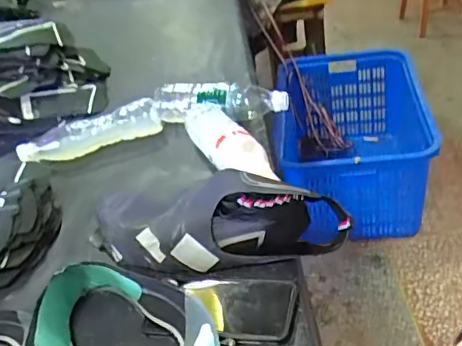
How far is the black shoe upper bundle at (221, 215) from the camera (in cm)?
66.5
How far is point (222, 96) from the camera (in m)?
0.861
